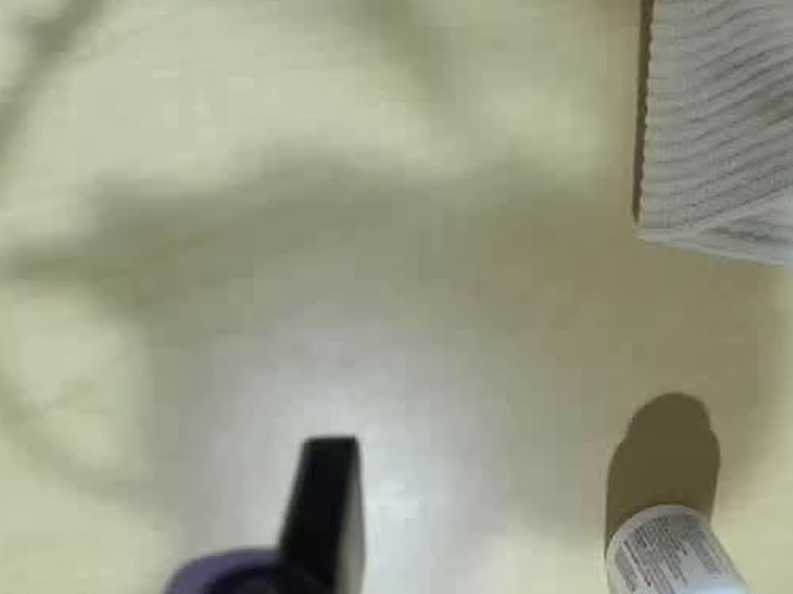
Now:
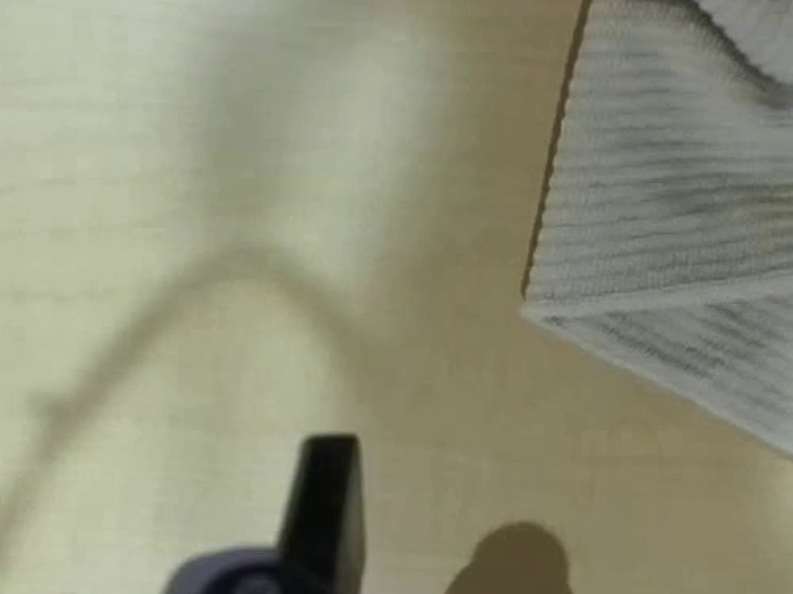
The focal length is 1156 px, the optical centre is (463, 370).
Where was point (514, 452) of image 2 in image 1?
[650, 345]
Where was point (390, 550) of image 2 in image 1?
[559, 448]
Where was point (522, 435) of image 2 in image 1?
[655, 330]
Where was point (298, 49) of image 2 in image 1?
[387, 58]
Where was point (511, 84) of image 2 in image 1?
[592, 33]
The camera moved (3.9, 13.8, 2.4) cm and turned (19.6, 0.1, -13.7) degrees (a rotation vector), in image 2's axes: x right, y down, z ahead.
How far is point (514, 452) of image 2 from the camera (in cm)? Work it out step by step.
Same point in image 1: (650, 345)
Lens distortion: small
Without the rotation = (650, 345) rotated by (-19.6, -0.1, 13.7) degrees = (610, 799)
Parallax in y = 799 - 452 = 347 px
Pixels from centre = 799 - 370 = 429 px
Depth = (focal length · move down - pixels from centre · move ahead) / parallax = (1156 · 13.8 - 429 · 2.4) / 347 = (15952.8 - 1029.6) / 347 = 14923.2 / 347 = 43.0 cm
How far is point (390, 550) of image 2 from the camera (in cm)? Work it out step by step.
Same point in image 1: (559, 448)
Lens distortion: small
Without the rotation = (559, 448) rotated by (-19.6, -0.1, 13.7) degrees = (492, 891)
Parallax in y = 891 - 550 = 341 px
Pixels from centre = 891 - 370 = 521 px
Depth = (focal length · move down - pixels from centre · move ahead) / parallax = (1156 · 13.8 - 521 · 2.4) / 341 = (15952.8 - 1250.4) / 341 = 14702.4 / 341 = 43.1 cm
